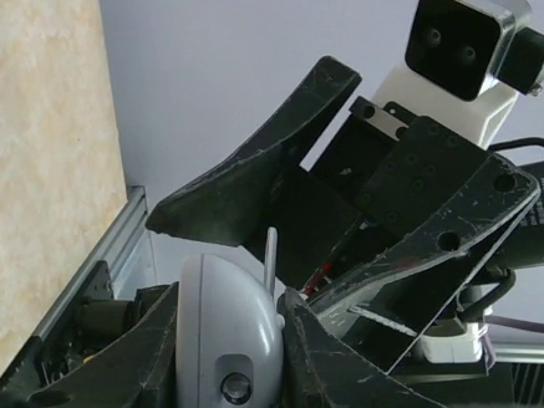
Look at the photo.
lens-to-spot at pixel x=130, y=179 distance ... 863 mm
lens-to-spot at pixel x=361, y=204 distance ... 250 mm
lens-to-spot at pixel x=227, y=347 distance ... 93 mm
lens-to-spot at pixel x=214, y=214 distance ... 232 mm
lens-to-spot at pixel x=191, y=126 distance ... 819 mm
